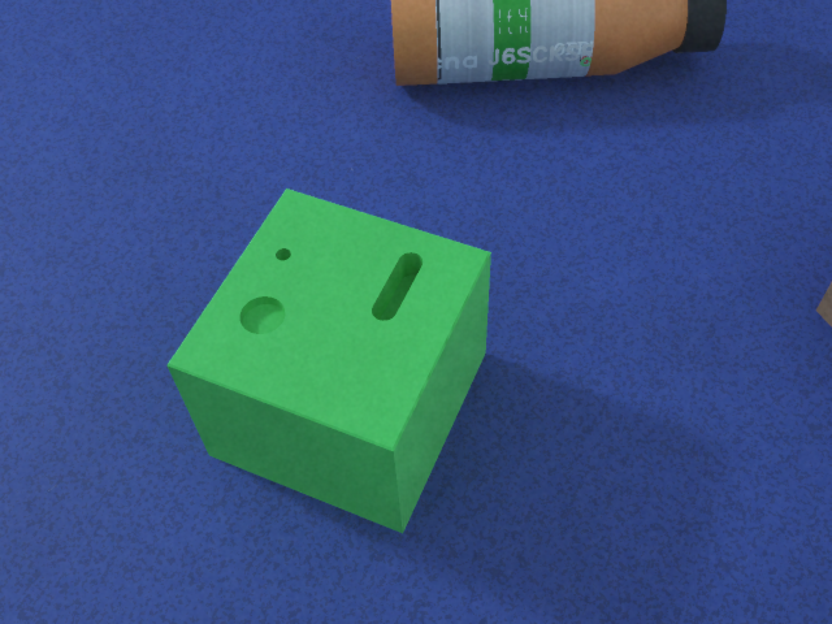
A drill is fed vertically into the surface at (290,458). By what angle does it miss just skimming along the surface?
Approximately 0 deg
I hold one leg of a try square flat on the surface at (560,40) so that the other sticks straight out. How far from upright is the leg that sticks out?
Approximately 74 deg
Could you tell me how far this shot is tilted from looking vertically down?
Approximately 35 deg
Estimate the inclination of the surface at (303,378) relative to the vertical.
Approximately 90 deg
